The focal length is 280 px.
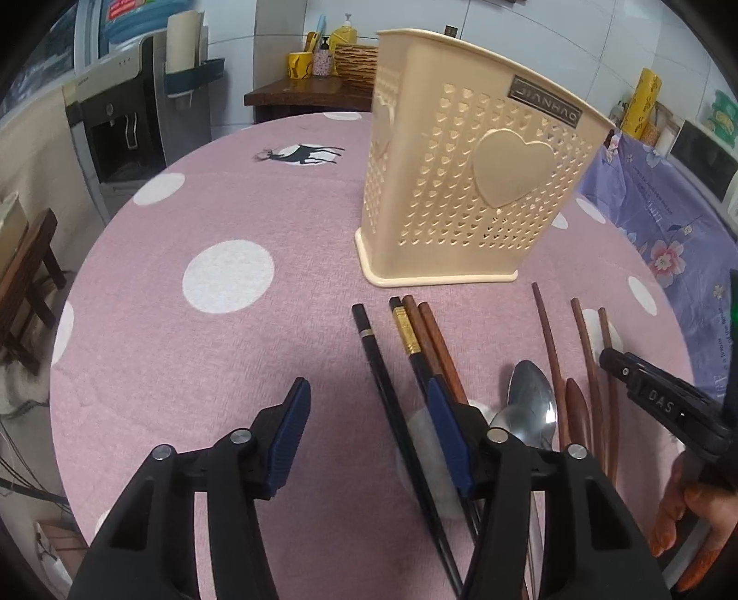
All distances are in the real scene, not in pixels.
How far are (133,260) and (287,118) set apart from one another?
0.365 m

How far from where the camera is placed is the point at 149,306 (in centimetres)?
15.7

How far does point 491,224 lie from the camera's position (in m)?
0.163

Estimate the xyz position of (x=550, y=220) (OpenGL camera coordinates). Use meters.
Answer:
(0.131, 0.064, -0.167)

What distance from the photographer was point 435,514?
11.2 cm

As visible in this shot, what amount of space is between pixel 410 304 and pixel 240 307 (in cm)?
11.0

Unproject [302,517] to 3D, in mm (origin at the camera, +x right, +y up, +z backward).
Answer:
(-32, -98, -105)

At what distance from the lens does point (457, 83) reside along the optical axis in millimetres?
87

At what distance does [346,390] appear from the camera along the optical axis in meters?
0.149

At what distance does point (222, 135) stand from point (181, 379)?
92.5 centimetres

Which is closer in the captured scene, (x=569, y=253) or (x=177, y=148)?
(x=569, y=253)

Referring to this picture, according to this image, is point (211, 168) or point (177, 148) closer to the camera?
point (211, 168)

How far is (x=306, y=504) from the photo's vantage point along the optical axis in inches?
4.32

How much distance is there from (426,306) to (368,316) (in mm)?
38

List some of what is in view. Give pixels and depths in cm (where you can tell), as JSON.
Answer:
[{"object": "water dispenser", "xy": [120, 120]}, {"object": "metal spoon", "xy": [530, 401], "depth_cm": 14.0}, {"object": "cream perforated utensil holder", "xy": [466, 184], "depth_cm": 13.7}]

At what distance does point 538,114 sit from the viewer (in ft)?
0.319

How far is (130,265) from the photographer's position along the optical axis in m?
0.174

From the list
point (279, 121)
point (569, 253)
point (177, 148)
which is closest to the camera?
point (569, 253)
